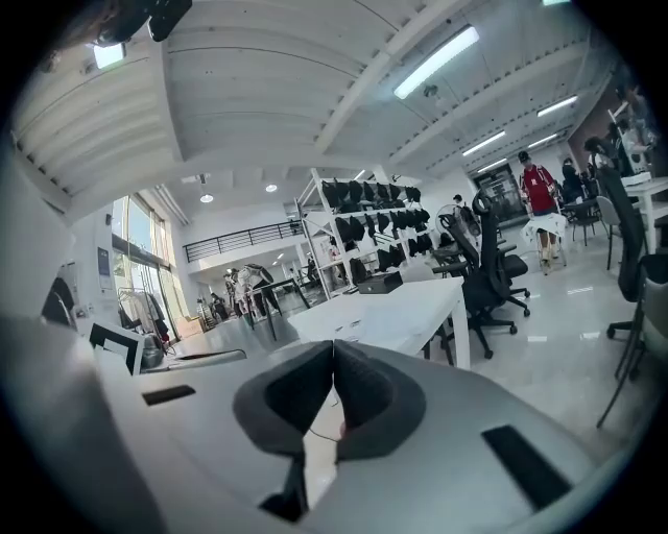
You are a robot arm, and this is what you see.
**Question:** Report the depth value at the spot at pixel 354,267. Give it in feet. Roughly is fine. Spell it out.
**Answer:** Five feet.

**Question:** Now determine: the open book at 348,325 or the black box at 379,281, which is farther from the camera?
**Answer:** The black box.

**Question:** please estimate depth for the spot at pixel 325,334
Give it in feet. Roughly is fine. Spell it out.
**Answer:** Two feet.

**Question:** Tell me if the white table at 408,310 is beyond 0.8 feet from the camera.
**Answer:** Yes.

**Question:** depth of the spot at pixel 380,247
Give it in feet. Roughly is fine. Spell it out.
**Answer:** Five feet.

**Question:** Does the spot at pixel 208,152 lie farther from the camera than the spot at pixel 308,154?
**Answer:** No.

